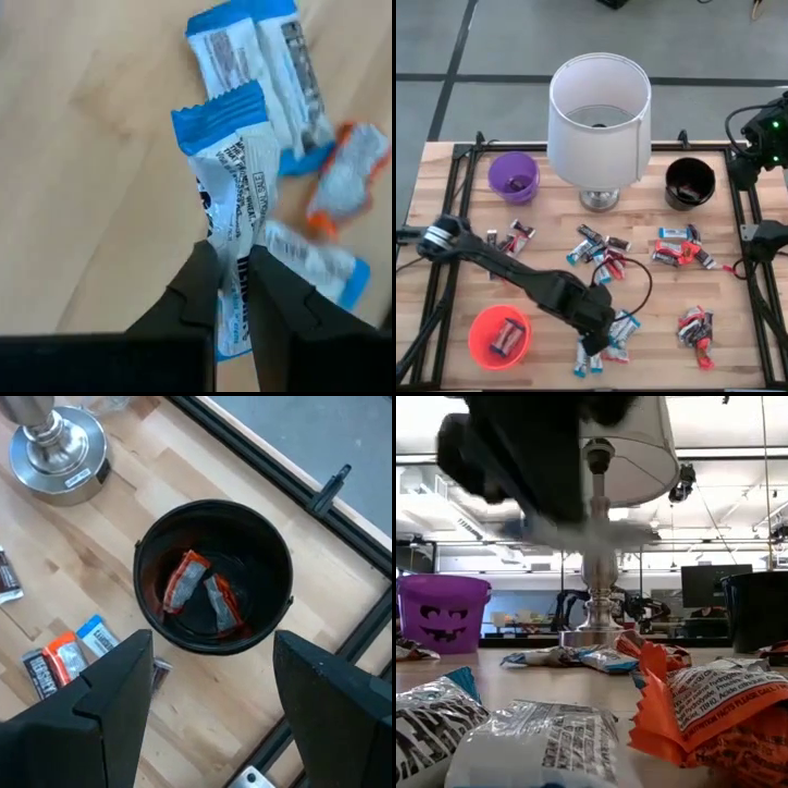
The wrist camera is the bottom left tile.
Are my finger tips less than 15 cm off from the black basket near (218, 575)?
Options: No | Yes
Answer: No
